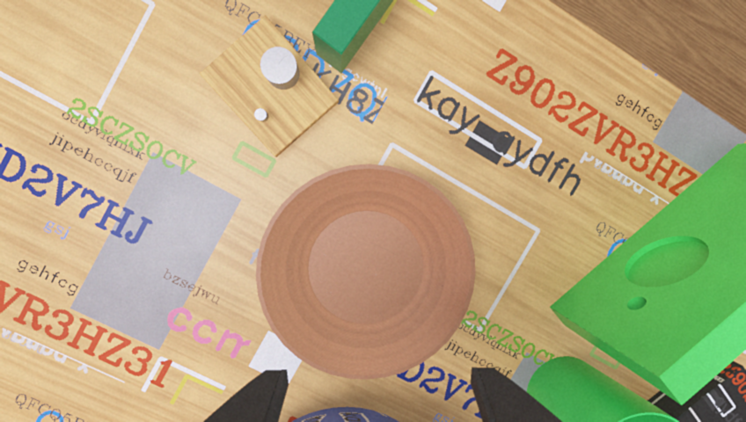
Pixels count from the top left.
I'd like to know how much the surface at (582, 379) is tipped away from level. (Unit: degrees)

85

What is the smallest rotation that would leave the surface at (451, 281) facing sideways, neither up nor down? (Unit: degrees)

57

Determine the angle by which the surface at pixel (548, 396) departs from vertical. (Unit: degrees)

5

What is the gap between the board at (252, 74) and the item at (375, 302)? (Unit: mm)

30

